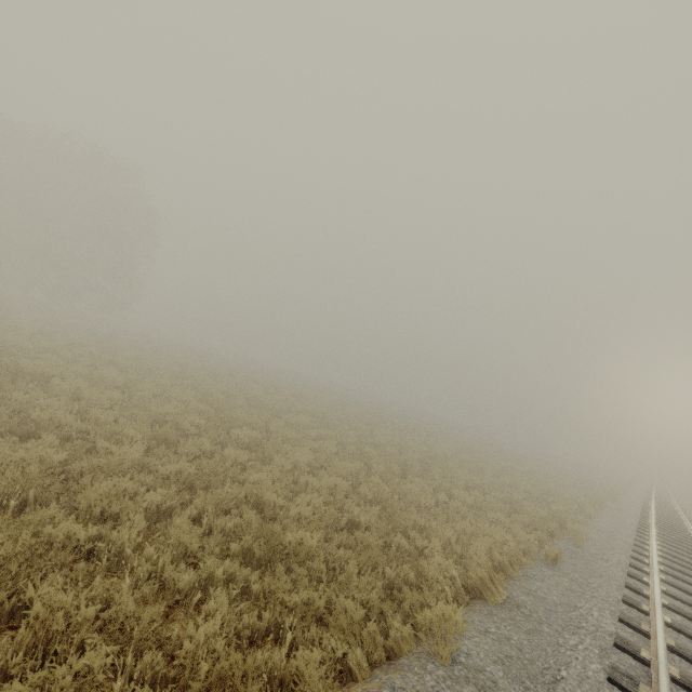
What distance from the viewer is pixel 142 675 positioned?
3020mm

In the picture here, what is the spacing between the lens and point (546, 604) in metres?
5.75

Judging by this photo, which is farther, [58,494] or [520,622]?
[58,494]

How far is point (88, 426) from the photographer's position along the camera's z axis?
762 cm

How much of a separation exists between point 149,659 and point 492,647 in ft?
12.7

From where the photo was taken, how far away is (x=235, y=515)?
6.34 m

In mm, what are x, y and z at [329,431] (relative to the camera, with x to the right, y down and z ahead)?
(-702, 3602, 14500)

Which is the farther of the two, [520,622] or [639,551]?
[639,551]

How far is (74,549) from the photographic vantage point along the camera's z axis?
175 inches

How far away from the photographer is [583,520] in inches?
501

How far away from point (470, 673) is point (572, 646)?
201 centimetres

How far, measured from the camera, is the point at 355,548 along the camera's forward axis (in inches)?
255

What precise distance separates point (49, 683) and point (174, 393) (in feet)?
36.9

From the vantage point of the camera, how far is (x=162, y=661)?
3.12 m

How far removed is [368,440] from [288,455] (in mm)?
7046

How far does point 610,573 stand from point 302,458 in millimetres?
7709

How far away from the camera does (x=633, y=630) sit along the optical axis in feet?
18.0

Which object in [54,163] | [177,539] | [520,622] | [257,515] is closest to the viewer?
[177,539]

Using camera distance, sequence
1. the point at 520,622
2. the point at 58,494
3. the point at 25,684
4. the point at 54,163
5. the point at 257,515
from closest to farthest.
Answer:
the point at 25,684, the point at 520,622, the point at 58,494, the point at 257,515, the point at 54,163

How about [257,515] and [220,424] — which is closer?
[257,515]

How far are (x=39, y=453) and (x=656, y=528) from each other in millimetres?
22180
